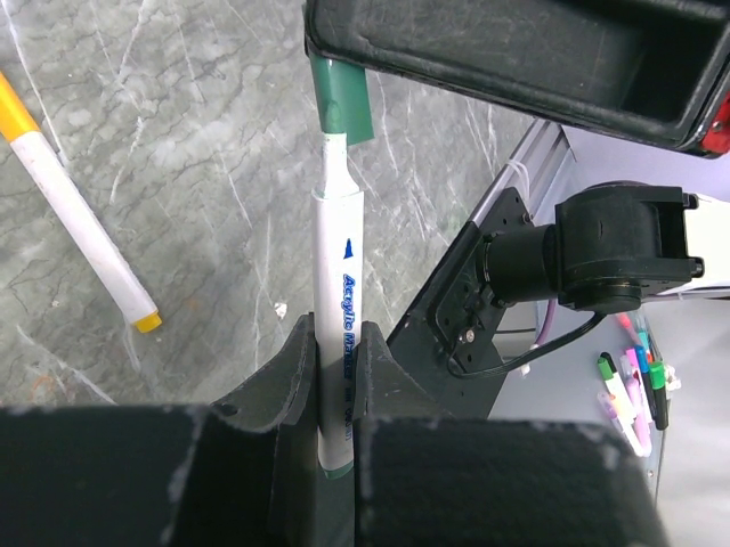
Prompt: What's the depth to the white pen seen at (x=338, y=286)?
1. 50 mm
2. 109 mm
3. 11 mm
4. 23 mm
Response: 2

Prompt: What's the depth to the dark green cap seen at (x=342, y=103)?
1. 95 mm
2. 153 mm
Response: 1

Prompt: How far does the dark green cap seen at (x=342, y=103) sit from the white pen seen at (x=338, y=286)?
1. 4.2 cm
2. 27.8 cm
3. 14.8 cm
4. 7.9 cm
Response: 1

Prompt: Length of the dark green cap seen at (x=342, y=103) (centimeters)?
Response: 1.7 cm.

